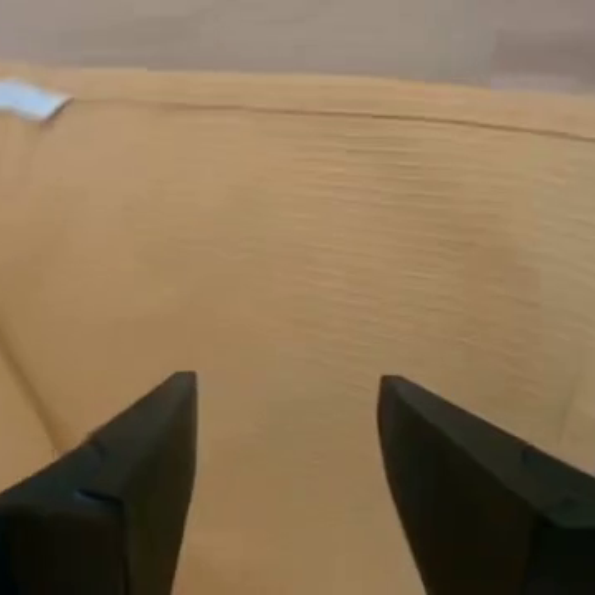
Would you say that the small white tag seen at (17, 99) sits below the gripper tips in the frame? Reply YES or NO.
NO
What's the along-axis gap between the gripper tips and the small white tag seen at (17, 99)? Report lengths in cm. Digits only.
16.7
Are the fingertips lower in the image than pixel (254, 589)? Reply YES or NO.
NO
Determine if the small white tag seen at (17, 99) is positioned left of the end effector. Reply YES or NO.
YES
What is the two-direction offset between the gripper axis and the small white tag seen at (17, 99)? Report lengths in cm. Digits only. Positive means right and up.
-11.5, 5.6
